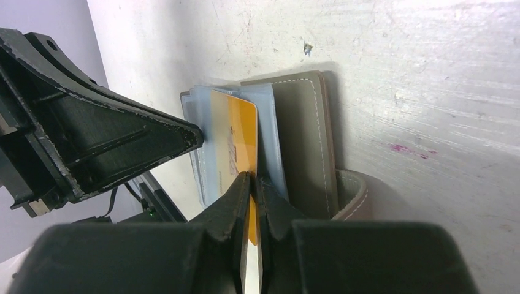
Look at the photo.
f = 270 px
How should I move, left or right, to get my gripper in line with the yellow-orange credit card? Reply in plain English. To bring the tool in line with the yellow-orange credit card, nudge it left.
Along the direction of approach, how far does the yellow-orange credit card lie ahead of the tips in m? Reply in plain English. The approach depth from the fingertips to the yellow-orange credit card is about 0.029 m.
